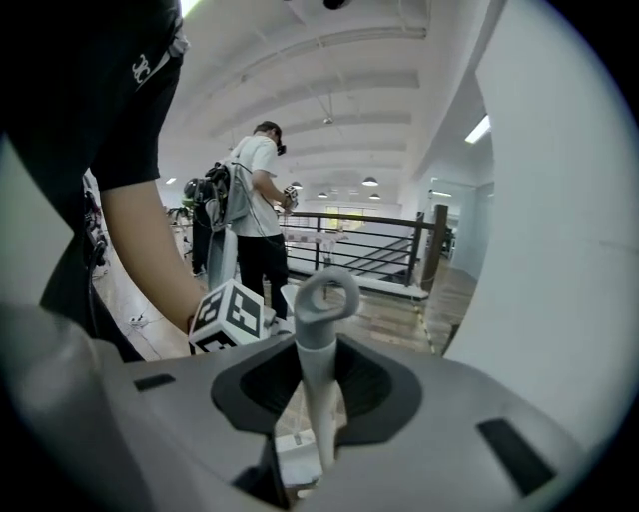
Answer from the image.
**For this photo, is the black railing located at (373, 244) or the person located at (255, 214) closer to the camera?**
the person

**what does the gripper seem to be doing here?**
it seems to be holding a pale grey object by its stem, just below a loop.

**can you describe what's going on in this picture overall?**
it's a fisheye view inside a bright building with a white ceiling, looking past a gripper that's holding a pale grey piece with a loop at the top. someone in a black short-sleeved top is close by on the left, next to a cube with black and white marker patterns. further back, someone in a white t-shirt with a backpack stands by a dark railing.

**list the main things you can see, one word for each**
people, gripper, loop, cube, backpack, railing, lamps, ceiling, wall, floor

